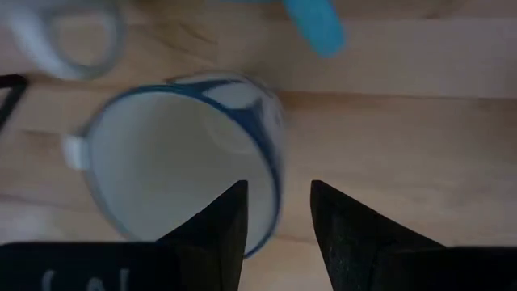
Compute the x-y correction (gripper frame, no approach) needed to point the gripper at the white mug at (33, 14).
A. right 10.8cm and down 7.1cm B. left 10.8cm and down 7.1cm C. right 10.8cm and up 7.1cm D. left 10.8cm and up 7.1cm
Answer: D. left 10.8cm and up 7.1cm
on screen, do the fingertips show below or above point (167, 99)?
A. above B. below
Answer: B. below
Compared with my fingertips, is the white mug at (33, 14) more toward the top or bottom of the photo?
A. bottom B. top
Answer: B. top
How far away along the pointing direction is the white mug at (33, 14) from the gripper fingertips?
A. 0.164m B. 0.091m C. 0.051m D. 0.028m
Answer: D. 0.028m
